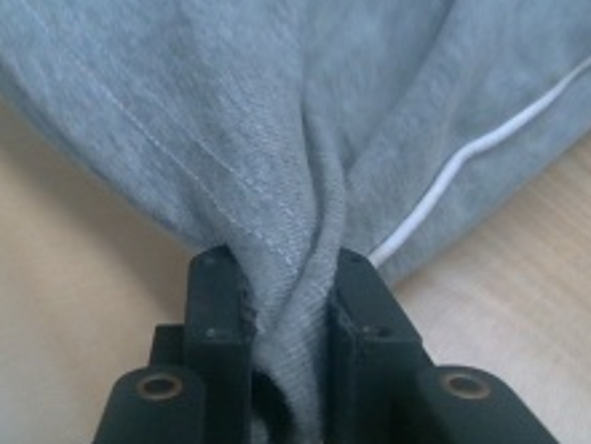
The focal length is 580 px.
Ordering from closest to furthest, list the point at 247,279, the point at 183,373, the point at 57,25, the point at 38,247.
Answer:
the point at 183,373, the point at 247,279, the point at 57,25, the point at 38,247

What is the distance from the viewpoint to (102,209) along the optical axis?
0.476 feet

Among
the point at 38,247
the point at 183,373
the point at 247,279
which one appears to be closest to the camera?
the point at 183,373

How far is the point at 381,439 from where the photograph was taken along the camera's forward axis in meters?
0.078

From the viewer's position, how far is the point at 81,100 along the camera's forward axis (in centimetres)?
11.5

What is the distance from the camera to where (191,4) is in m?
0.112

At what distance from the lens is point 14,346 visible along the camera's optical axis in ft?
0.424

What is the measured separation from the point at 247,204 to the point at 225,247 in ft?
0.041

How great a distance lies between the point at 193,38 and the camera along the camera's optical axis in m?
0.111

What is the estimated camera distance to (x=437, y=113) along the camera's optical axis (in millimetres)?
128

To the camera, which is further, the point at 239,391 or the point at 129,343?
the point at 129,343

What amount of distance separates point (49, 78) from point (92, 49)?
1.1 cm

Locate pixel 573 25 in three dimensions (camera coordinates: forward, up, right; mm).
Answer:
(148, 46, 64)

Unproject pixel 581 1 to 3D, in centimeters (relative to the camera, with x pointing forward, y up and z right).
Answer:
(14.9, 5.2, 6.7)

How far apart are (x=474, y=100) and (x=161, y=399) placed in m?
0.103

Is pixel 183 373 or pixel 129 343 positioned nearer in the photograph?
pixel 183 373

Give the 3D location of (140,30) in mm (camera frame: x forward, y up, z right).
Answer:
(116, 38, -31)

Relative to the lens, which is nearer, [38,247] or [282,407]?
[282,407]

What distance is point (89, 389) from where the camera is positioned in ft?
0.413

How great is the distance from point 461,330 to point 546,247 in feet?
0.099

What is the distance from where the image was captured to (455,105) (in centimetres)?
13.3

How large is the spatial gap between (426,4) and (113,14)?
78 mm

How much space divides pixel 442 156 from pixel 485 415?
0.246 ft
